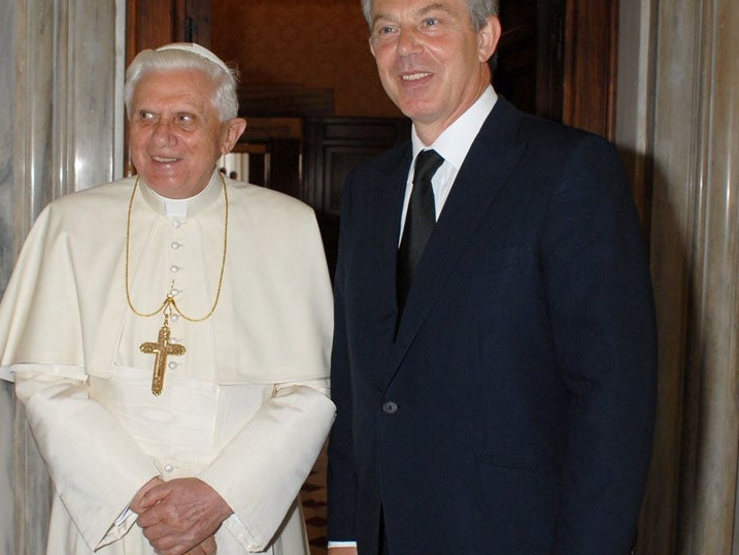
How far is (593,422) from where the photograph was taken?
1441 millimetres

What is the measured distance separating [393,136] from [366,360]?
8.30m

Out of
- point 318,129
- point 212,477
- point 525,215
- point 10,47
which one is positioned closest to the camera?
point 525,215

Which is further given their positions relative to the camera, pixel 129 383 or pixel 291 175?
pixel 291 175

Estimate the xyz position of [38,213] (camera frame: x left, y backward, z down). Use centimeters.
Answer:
(113, -281, -22)

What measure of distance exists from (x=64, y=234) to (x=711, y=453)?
2.27 m

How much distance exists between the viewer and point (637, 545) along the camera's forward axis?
312 cm

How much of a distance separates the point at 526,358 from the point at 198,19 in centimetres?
224

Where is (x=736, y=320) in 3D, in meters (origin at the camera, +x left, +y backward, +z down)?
(-1.26, -2.96, 0.15)

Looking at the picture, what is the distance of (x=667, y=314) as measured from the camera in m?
3.01

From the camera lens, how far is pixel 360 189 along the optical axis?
193 cm

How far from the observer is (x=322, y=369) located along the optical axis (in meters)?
2.19

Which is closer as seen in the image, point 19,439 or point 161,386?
point 161,386

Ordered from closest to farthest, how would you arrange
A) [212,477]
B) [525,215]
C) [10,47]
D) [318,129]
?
[525,215] < [212,477] < [10,47] < [318,129]

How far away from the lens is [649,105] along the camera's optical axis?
3.06 metres

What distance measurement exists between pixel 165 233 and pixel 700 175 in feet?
6.10

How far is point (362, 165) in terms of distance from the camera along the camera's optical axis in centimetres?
203

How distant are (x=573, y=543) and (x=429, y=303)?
47 cm

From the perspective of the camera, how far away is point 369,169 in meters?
1.94

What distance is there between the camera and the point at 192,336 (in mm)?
2124

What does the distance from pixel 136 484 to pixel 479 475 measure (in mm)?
835

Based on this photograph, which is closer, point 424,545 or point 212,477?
point 424,545

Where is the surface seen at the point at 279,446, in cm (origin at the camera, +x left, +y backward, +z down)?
(21, -201, 40)
